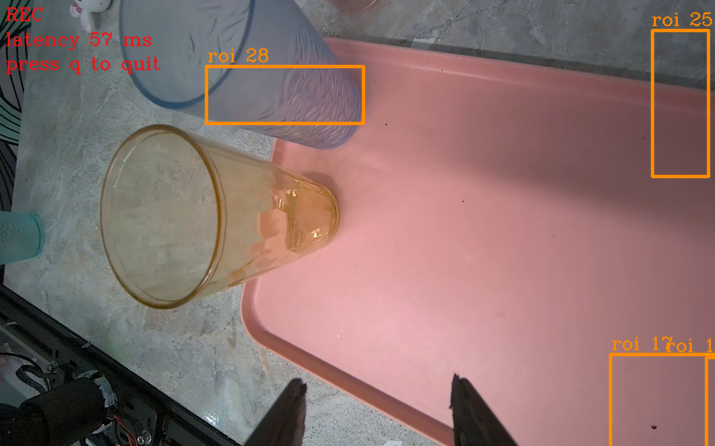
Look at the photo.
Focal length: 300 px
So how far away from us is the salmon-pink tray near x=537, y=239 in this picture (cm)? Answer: 20.6cm
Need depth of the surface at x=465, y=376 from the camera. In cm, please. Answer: 22.8cm
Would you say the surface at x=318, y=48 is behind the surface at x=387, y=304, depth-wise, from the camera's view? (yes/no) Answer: No
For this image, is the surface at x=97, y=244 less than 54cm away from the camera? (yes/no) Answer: Yes
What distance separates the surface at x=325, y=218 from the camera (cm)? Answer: 24.0cm
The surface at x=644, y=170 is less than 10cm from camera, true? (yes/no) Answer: No
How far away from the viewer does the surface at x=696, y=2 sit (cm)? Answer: 17.2cm
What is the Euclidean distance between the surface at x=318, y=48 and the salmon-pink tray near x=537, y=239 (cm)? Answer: 18.9cm
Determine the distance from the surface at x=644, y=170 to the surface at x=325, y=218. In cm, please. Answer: 22.1cm
